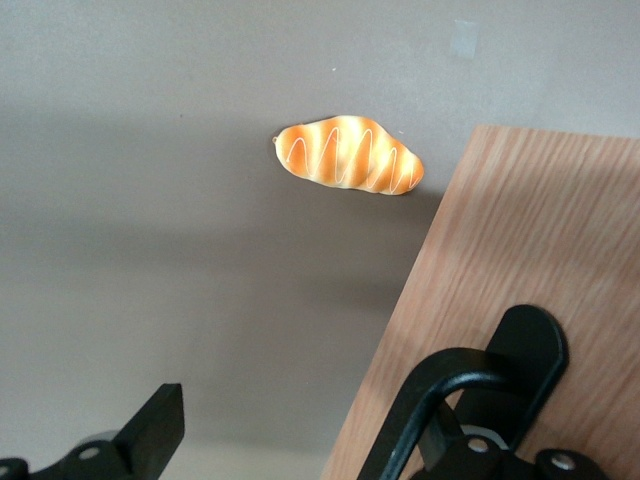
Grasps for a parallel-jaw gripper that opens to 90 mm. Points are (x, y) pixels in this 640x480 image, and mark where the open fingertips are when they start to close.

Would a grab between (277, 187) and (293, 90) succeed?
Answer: No

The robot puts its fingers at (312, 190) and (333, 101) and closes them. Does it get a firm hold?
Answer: Yes

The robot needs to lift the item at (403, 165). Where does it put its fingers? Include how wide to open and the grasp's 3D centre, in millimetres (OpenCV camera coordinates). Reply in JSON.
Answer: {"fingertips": [[342, 197], [359, 103]], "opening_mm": 83, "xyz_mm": [25, -84, 348]}

